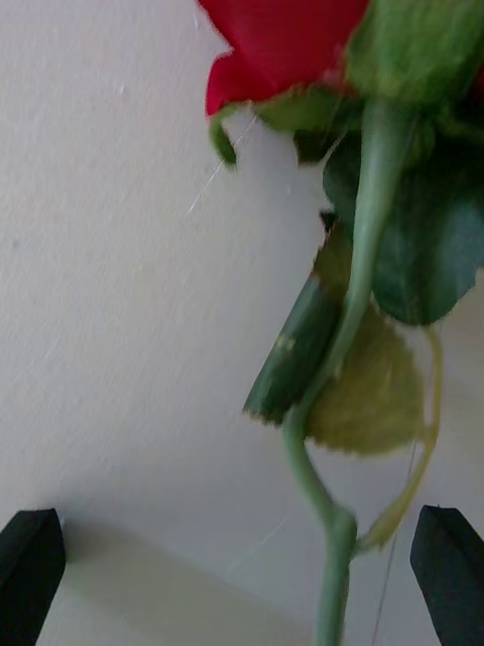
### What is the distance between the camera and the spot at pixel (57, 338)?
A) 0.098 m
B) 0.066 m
A

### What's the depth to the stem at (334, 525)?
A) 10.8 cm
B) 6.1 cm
A

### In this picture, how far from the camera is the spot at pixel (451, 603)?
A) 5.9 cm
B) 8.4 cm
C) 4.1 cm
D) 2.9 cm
B

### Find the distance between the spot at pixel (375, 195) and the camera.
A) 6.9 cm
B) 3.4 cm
A

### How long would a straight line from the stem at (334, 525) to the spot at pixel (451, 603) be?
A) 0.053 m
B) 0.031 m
B

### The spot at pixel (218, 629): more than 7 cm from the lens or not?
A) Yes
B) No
A

